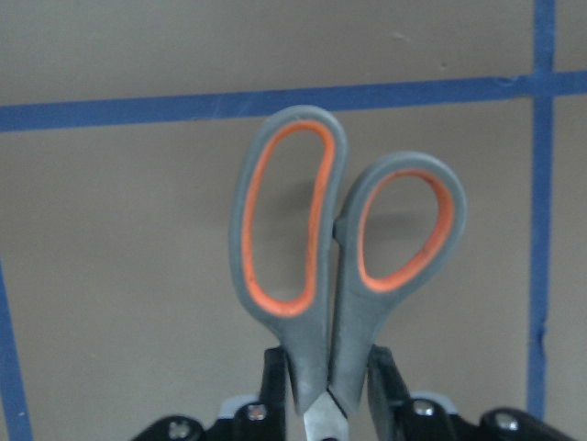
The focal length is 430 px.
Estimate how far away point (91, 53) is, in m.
0.163
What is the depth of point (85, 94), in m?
0.165
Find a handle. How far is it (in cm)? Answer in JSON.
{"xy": [298, 321], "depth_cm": 14.0}
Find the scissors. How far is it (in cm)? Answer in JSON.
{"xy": [326, 372], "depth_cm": 14.5}
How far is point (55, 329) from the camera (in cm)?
17.7
